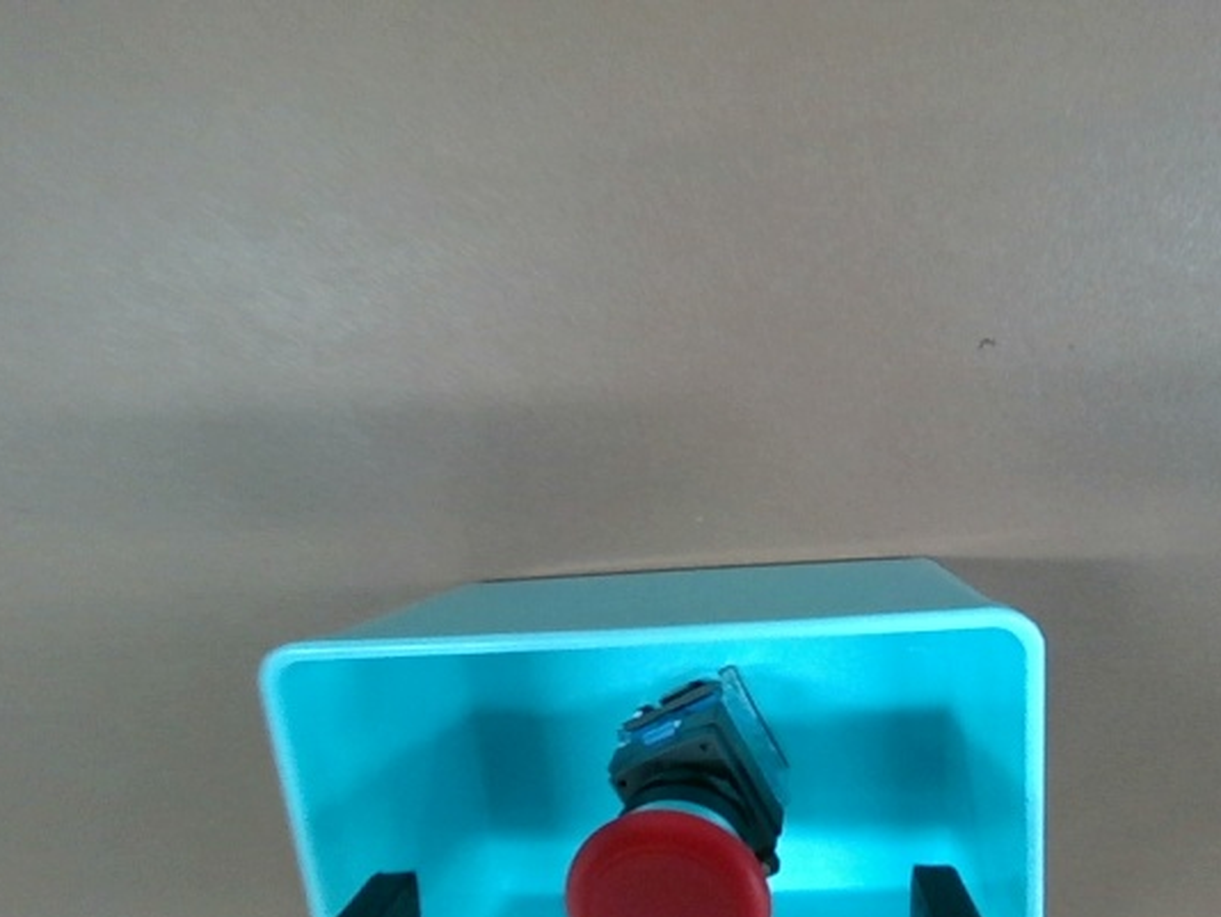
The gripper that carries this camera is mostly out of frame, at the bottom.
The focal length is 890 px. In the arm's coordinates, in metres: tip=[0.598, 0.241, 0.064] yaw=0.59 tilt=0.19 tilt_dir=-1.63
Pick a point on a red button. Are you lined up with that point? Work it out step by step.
Red button: pixel (668, 908)
Where the gripper would land: (669, 893)
Offset right in the image: about 0.001 m
Offset up in the image: about 0.002 m
Image right, in the arm's axes = (cos(yaw), sin(yaw)) = (cos(0.59), sin(0.59)) = (0.831, 0.556)
Image up, in the arm's axes = (-sin(yaw), cos(yaw)) = (-0.556, 0.831)
Move = offset right * image right + offset up * image up = 0.001 * (0.831, 0.556) + 0.002 * (-0.556, 0.831) = (0.000, 0.002) m
New position = tip + move = (0.598, 0.241) + (0.000, 0.002) = (0.598, 0.243) m
Distance to move = sqrt(0.000^2 + 0.002^2) = 0.002 m
Lined up (within 0.02 m)? 0.002 < 0.02, so yes
